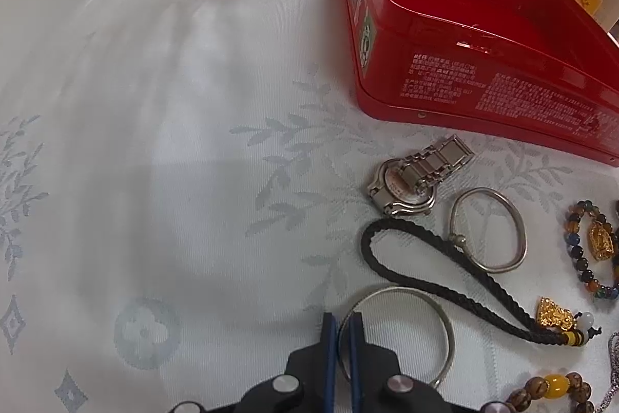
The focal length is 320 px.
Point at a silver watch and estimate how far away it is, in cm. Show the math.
Position in the image: (404, 184)
Endpoints: (413, 154), (433, 205)
Span in the image = sqrt((433 - 413)^2 + (205 - 154)^2) = 55 px
True span: about 2.6 cm
Distance from the camera = focal length * true span / span in the image = 320 * 2.6 / 55 = 15.1 cm
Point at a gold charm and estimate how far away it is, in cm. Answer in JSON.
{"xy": [552, 314], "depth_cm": 13.4}
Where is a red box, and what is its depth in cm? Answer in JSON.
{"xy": [463, 38], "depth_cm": 10.7}
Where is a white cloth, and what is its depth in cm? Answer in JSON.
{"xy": [184, 245], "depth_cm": 12.7}
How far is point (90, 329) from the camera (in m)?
0.109
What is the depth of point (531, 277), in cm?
14.2
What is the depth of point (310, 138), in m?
0.151
